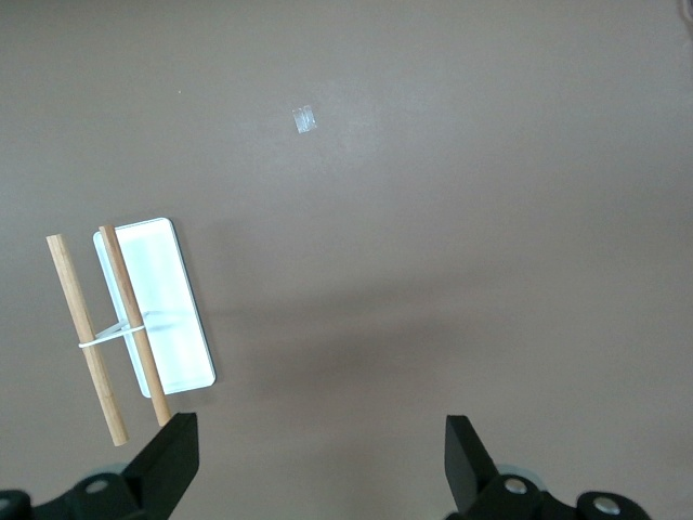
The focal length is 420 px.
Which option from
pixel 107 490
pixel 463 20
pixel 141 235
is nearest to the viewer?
pixel 107 490

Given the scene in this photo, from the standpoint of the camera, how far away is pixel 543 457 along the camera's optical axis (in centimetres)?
60.6

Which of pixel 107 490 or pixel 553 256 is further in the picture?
pixel 553 256

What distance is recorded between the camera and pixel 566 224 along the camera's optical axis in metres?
0.555

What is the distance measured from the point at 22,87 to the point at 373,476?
2.316 feet

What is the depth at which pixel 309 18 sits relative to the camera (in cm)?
51.9

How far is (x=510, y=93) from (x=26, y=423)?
81.1 cm

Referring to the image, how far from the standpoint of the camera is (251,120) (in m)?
0.537

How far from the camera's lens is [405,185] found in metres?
0.548

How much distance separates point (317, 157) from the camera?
543 mm

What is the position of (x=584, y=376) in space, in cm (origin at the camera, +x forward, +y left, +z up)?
(58.7, -33.0, -15.7)

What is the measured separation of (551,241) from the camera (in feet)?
1.832

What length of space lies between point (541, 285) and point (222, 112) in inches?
18.91

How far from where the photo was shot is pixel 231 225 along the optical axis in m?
0.557

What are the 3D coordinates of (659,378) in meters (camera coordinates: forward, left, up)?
(0.587, -0.437, -0.161)

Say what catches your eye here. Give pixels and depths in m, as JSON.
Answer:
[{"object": "sticks", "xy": [87, 337], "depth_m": 0.442}, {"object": "tray", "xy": [162, 314], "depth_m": 0.572}]
